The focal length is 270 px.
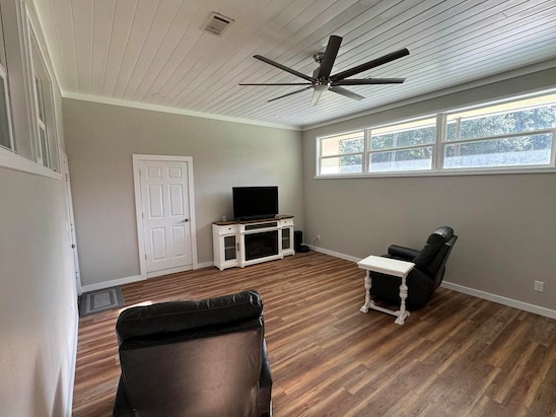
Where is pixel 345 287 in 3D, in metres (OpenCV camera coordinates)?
(1.01, 1.18, 3.94)

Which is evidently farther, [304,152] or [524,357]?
[304,152]

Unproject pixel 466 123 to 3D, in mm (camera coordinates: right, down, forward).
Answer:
(2587, -1171, 3618)

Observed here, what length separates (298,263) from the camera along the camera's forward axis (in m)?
5.17

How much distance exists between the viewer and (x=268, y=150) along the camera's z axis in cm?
570

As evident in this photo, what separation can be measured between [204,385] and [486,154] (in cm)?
407

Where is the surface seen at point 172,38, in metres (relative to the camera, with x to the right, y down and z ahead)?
(-0.92, -1.49, 2.34)

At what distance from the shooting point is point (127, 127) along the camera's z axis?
4.15 m

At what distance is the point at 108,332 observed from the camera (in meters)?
2.88

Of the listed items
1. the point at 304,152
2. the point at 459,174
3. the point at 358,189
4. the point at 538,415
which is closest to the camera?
the point at 538,415

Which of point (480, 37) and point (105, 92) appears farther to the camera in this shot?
point (105, 92)

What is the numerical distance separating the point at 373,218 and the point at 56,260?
14.4 feet

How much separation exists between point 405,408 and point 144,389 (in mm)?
1736

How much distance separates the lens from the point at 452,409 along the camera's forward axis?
6.07 feet

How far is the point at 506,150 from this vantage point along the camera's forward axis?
129 inches

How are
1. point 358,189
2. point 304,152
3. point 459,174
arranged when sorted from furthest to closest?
point 304,152 > point 358,189 > point 459,174

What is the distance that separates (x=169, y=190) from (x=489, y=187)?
474 cm

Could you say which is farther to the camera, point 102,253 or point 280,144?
point 280,144

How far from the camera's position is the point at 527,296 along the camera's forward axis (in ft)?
10.5

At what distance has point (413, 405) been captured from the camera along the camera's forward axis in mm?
1891

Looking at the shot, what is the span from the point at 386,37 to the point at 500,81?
1.97 meters

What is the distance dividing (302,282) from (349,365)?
1885 mm

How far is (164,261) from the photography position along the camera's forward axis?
462cm
